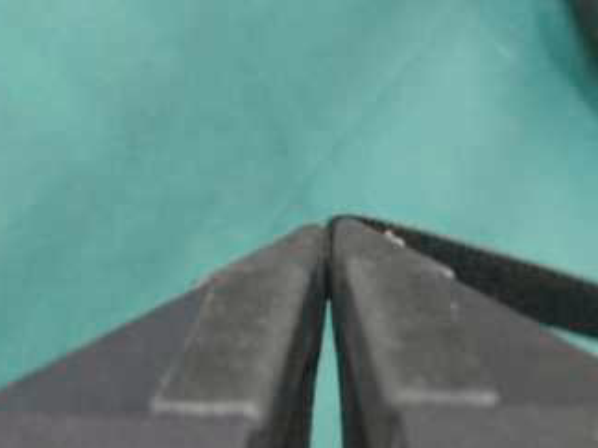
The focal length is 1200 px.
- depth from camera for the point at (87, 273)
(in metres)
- About 0.313 m.
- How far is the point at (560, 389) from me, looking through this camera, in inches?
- About 3.5 in.
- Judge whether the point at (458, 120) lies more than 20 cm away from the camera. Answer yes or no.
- Yes.
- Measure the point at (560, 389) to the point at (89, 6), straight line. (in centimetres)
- About 29.2 cm.
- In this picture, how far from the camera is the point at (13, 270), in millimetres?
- About 300 mm.
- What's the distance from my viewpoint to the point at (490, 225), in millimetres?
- About 428 mm.
